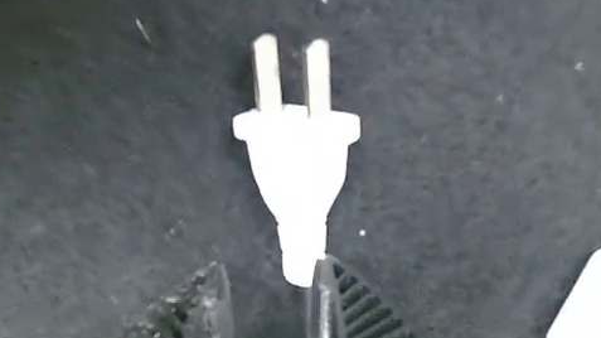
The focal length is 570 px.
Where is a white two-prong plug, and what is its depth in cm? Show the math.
Pixel: (297, 165)
Edges: (246, 145), (346, 172)
Apparent span = √((346 - 246)² + (172 - 145)²) = 104 px
Physical span ≈ 2.3 cm
Distance from the camera = focal length · physical span / apparent span = 570 · 2.3 / 104 = 12.6 cm
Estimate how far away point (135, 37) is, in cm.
11.6
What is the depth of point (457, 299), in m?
0.146
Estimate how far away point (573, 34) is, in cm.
12.9
